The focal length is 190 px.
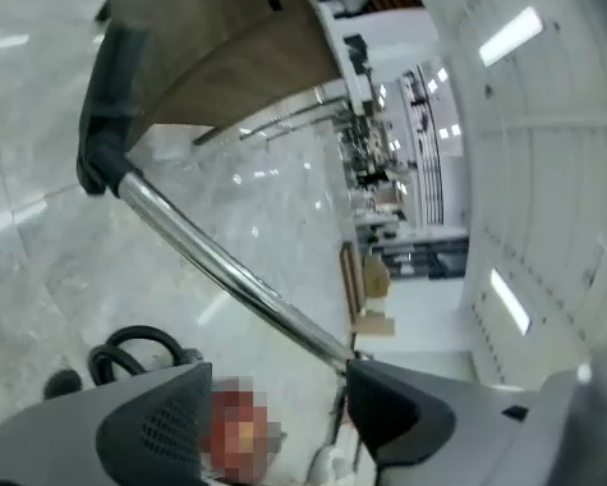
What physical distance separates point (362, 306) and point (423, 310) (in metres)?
1.55

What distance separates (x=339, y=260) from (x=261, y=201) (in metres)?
2.48

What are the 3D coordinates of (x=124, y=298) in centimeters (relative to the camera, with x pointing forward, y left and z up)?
(47.5, 60.3, -17.1)

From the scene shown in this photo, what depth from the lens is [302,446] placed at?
1353 mm

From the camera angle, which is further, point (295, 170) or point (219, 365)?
point (295, 170)

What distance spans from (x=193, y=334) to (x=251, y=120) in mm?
1554

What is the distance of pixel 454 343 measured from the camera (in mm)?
3198

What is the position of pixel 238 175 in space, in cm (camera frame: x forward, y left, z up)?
(119.1, 40.9, 44.2)

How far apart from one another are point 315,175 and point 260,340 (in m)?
2.41

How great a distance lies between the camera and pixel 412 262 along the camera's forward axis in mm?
6870

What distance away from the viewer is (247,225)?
3.955 ft

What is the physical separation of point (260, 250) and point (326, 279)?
160.2cm

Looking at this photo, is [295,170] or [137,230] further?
[295,170]

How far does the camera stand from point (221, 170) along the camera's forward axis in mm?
1050

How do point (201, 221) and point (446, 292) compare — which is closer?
point (201, 221)

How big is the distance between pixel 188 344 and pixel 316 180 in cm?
266.3

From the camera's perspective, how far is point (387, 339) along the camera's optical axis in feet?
12.53

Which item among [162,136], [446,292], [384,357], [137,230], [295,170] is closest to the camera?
[137,230]

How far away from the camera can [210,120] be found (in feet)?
2.19

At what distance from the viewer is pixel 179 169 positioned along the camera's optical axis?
777 millimetres

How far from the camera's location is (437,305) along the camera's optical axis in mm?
4267

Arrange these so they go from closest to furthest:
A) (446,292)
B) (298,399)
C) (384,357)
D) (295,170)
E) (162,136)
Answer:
1. (162,136)
2. (298,399)
3. (295,170)
4. (384,357)
5. (446,292)

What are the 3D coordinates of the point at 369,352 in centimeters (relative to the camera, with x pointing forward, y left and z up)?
(362.5, -146.0, -225.2)
